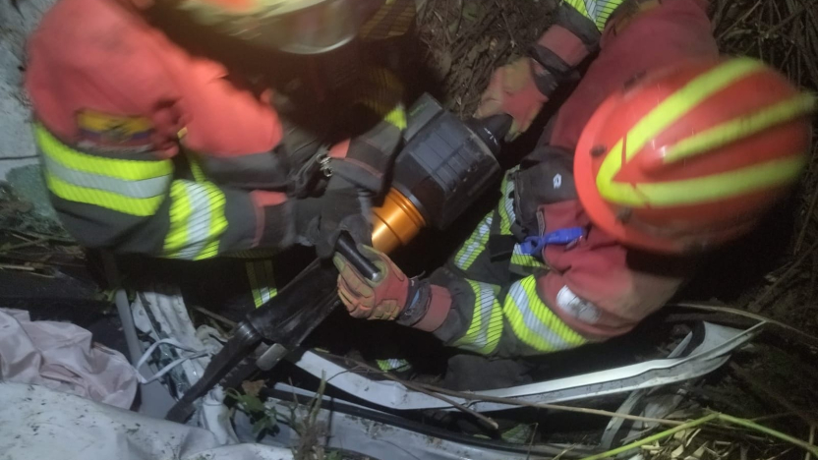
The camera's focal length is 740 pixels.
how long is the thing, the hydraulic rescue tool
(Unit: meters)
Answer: ~0.82 m
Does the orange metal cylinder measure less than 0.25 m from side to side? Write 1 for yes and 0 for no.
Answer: 1
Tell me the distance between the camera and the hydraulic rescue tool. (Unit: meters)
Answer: ~1.32 m
